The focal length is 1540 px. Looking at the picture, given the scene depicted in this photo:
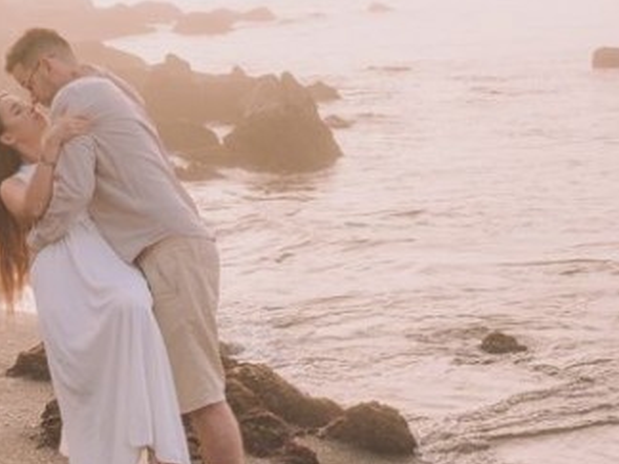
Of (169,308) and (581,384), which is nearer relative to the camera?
(169,308)

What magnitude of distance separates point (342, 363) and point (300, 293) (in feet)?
10.3

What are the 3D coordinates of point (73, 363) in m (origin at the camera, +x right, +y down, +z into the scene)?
(-1.05, 0.59, 6.86)

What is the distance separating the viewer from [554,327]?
1369 centimetres

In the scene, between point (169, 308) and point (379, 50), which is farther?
point (379, 50)

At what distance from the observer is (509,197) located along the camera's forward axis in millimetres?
22787

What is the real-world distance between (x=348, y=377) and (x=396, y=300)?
3.04 meters

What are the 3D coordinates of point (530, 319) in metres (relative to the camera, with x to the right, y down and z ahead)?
(2.01, 0.80, 14.06)

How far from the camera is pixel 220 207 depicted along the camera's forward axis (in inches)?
897

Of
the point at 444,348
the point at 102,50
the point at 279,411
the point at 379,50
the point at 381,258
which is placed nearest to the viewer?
the point at 279,411

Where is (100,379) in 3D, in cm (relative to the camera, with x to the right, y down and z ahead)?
(-93, 65, 684)

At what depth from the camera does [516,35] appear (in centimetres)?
7423

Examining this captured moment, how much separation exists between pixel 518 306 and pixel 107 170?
27.4 ft

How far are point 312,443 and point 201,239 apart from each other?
3208mm

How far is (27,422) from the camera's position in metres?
9.56

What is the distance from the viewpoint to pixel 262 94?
2942 cm

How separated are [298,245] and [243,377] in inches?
333

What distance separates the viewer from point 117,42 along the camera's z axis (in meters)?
74.7

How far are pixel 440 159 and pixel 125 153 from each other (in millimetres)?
21811

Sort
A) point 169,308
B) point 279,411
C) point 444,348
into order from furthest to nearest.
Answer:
point 444,348, point 279,411, point 169,308

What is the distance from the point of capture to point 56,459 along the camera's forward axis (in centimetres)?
882

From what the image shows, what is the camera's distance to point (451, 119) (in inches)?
1436

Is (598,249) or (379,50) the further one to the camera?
(379,50)
